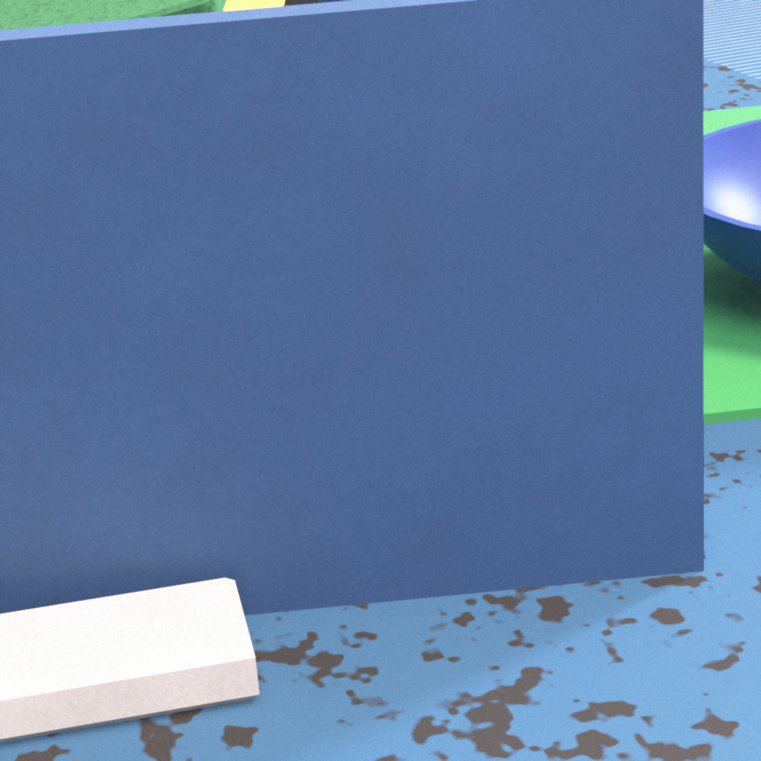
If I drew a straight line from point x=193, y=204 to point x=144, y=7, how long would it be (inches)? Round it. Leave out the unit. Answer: 3
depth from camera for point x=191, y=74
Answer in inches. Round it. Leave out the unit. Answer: 13
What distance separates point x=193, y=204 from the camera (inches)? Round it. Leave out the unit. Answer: 13
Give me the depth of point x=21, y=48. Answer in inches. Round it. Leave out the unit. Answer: 12
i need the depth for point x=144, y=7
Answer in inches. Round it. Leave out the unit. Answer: 15
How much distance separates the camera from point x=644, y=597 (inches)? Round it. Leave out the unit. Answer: 14
